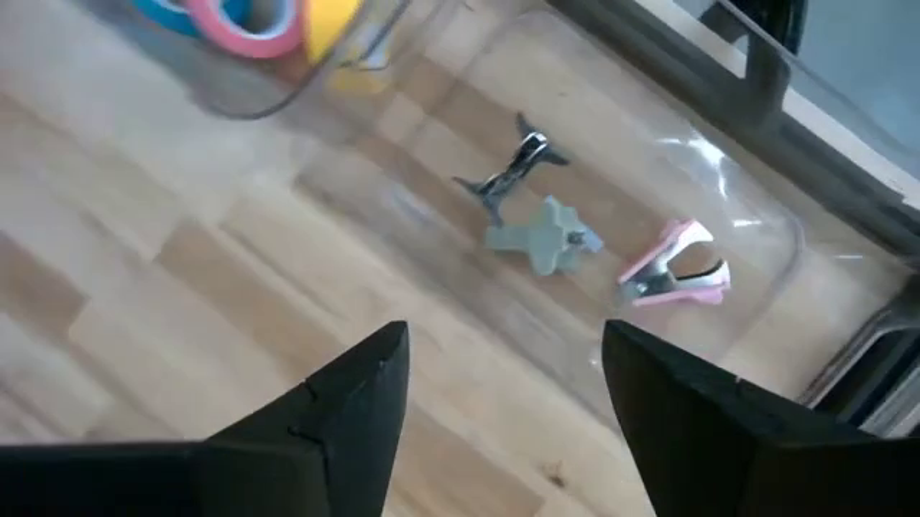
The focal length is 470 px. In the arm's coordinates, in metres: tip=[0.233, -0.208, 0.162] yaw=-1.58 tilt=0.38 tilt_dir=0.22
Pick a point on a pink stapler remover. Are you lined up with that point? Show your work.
Pink stapler remover: at (650, 285)
Going straight down, the gripper lands at: (510, 295)
Gap right in the image ≈ 0.081 m
Gap up in the image ≈ 0.007 m
Image right, in the arm's axes = (cos(yaw), sin(yaw)) = (cos(-1.58), sin(-1.58)) = (-0.009, -1.000)
Image up, in the arm's axes = (-sin(yaw), cos(yaw)) = (1.000, -0.009)
Move = gap right × image right + gap up × image up = 0.081 × (-0.009, -1.000) + 0.007 × (1.000, -0.009) = (0.006, -0.081) m
Target = tip + move = (0.233, -0.208) + (0.006, -0.081) = (0.239, -0.289) m
Length of the move = √(0.006² + (-0.081)²) = 0.081 m
Lined up (within 0.02 m)? 0.081 ≥ 0.02, so no
